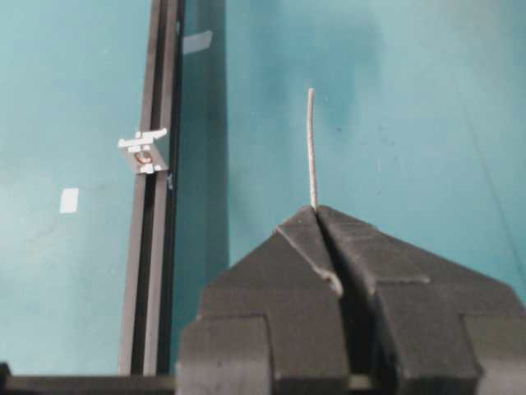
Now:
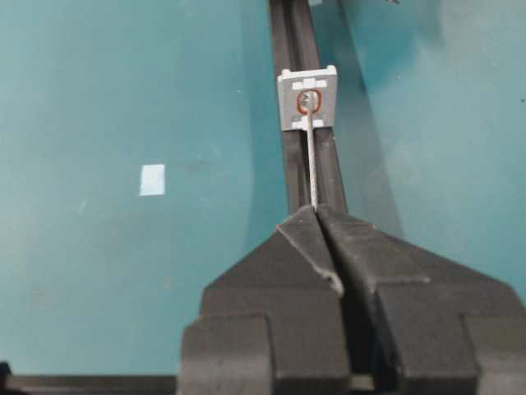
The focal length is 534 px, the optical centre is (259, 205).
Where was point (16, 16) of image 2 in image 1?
out of view
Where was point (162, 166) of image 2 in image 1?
[76, 190]
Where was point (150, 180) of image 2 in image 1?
[67, 201]
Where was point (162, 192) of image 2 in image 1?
[75, 210]
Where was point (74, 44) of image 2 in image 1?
[24, 91]
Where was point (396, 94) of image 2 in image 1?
[248, 127]
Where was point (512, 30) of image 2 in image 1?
[347, 67]
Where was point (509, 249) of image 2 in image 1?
hidden
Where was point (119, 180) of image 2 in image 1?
[47, 201]
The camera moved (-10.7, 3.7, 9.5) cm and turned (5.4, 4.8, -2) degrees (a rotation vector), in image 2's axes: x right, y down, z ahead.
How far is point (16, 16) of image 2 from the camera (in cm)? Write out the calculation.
Match in image 1: out of view, so can't triangulate
Depth: about 32.8 cm
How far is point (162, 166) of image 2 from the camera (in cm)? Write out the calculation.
Match in image 1: (76, 190)
Lens distortion: small
Corrected for the turn = (76, 190) rotated by (-5.4, -4.8, 2) degrees = (24, 233)
Disparity in x = 24 - 162 = -138 px
Pixels from centre = 24 - 259 = -235 px
Depth = (focal length * move right - pixels from centre * move ahead) / disparity = (534 * (-10.7) - (-235) * 9.5) / (-138) = (-5713.8 - (-2232.5)) / (-138) = -3481.3 / (-138) = 25.2 cm
